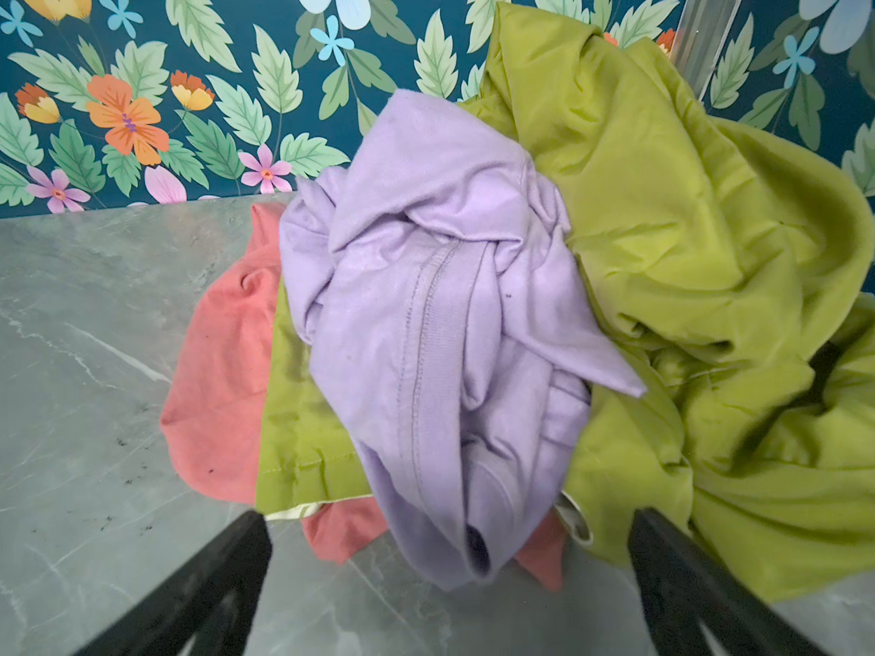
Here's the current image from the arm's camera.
> To set a cup down right next to the olive-green garment at <782, 440>, which side of the image should it go on, left or right?
A) right B) left
A) right
> Suppose a sheet of paper hides the photo's left half. Would most of the olive-green garment at <782, 440> be hidden?
A) yes B) no
B) no
> If each half of the frame held a separate inventory, which half's inventory, right or left, would be missing the pink cloth at <217, 397>?
A) left B) right
B) right
